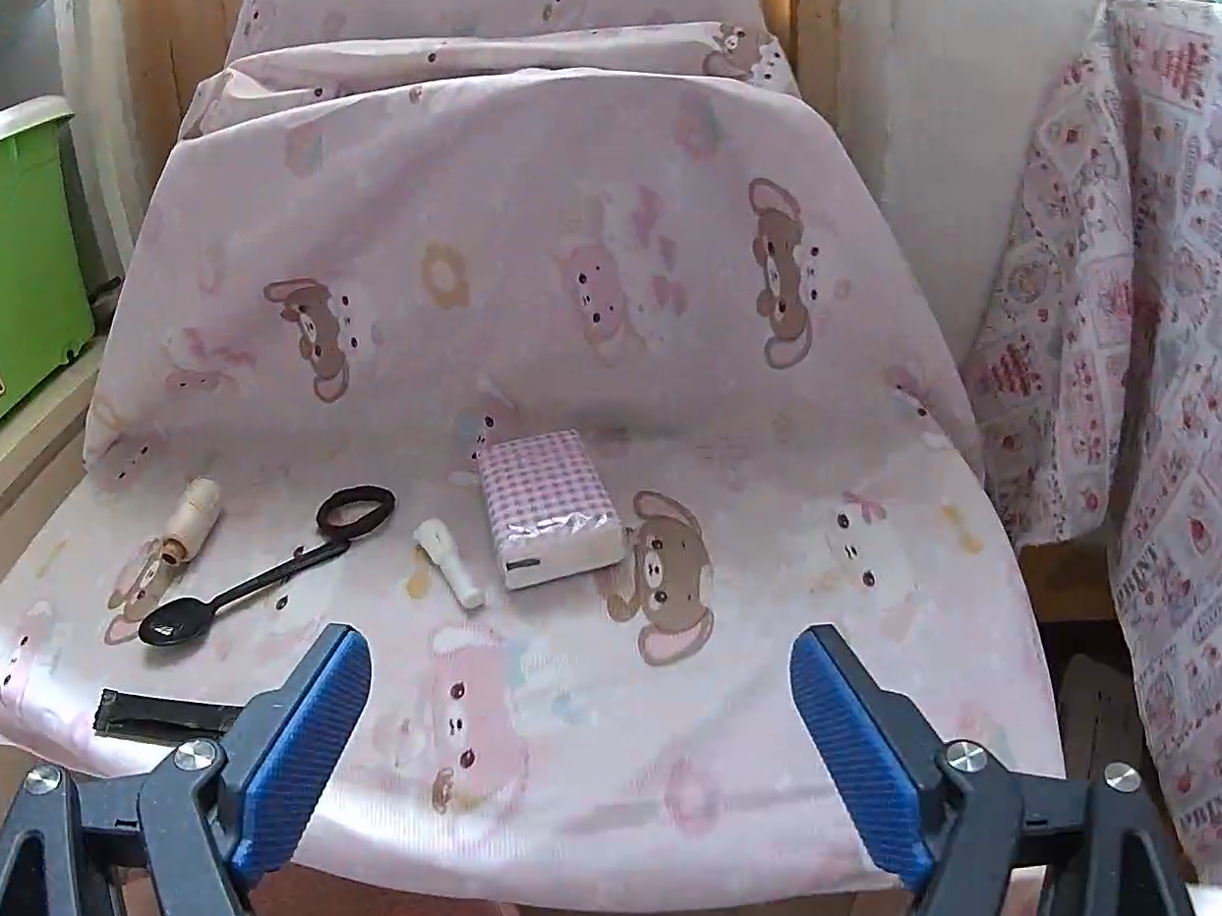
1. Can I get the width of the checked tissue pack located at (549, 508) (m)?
0.052 metres.
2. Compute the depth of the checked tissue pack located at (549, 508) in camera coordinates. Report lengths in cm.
25.4 centimetres.
